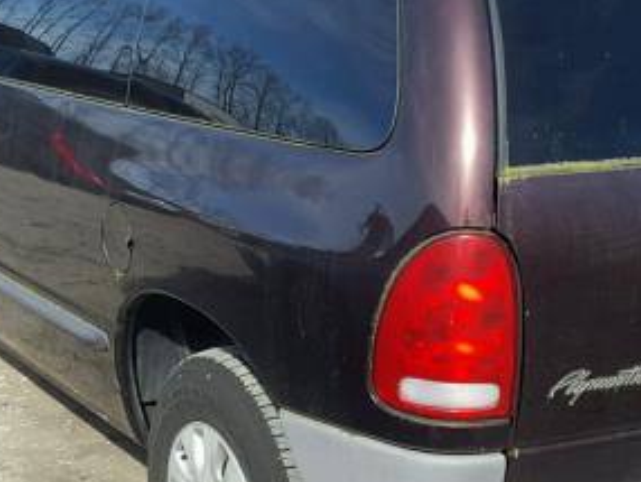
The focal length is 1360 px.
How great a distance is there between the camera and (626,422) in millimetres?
2491

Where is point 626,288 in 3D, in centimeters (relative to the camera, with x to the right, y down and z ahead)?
(55, 9, 241)

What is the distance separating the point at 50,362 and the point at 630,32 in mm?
2058

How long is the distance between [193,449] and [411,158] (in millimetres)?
1030

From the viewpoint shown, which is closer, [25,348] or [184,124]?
[184,124]

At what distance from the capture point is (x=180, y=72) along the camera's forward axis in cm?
304

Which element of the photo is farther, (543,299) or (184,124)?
(184,124)

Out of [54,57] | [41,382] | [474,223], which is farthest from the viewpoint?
[41,382]

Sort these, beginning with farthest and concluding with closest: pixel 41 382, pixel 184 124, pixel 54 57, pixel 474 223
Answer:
pixel 41 382, pixel 54 57, pixel 184 124, pixel 474 223

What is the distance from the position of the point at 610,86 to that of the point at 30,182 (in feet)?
5.93

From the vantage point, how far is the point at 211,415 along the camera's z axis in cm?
295

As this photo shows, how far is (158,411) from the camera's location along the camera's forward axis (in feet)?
10.6

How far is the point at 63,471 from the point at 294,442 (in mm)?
1760

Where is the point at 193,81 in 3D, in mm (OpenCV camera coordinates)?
(-274, -347, 2989)

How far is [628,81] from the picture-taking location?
8.00ft

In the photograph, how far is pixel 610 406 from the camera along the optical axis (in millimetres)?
2463

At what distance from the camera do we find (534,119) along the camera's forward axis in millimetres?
2371

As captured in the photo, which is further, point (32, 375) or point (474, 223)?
point (32, 375)

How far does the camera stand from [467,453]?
2.42 metres

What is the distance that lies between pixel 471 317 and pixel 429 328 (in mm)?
79

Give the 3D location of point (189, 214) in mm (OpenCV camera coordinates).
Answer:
(-274, -57, 2904)

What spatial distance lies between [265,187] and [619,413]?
81 centimetres

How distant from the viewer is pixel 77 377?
12.3 feet
